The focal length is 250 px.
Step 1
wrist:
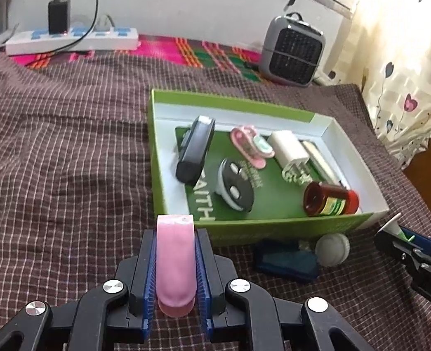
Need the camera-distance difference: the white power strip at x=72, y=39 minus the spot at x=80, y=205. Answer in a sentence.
The gap is 0.173 m.
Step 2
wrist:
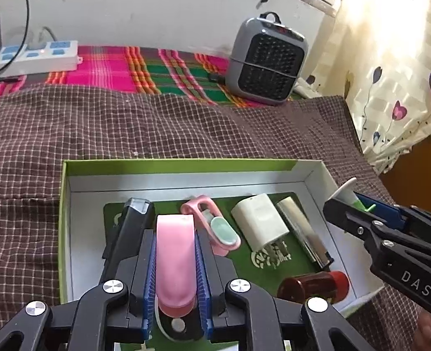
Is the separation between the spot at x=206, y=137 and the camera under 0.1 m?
nope
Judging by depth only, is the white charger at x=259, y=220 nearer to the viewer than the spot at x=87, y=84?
yep
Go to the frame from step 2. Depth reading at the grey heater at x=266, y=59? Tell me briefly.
Maybe 0.346 m.
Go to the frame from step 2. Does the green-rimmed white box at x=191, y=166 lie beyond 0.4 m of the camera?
nope
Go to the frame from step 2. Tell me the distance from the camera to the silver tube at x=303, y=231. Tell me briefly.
Somewhere near 0.214 m.
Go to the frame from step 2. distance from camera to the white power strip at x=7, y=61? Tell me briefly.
Roughly 0.241 m from the viewpoint.
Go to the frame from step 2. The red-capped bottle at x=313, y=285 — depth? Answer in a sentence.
I'd estimate 0.156 m.
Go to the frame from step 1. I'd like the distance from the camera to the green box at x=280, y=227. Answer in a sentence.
It's 0.176 m away.
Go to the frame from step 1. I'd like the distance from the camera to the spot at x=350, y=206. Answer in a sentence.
It's roughly 0.221 m from the lens.
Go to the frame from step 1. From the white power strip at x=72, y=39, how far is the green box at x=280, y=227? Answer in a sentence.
The distance is about 0.428 m.
